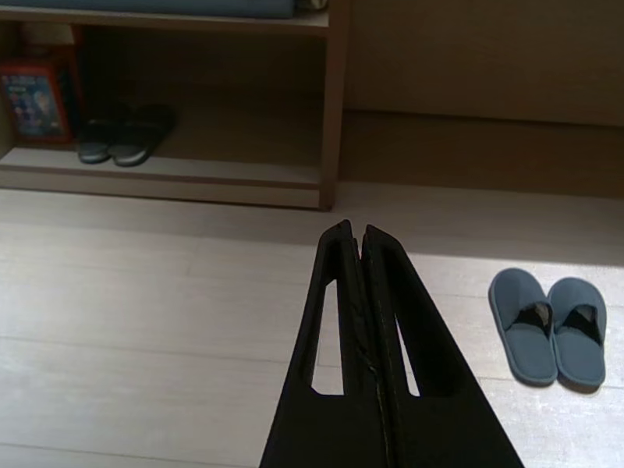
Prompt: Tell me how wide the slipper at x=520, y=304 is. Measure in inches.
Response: 3.9 in

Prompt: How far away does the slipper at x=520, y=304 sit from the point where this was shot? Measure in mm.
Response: 954 mm

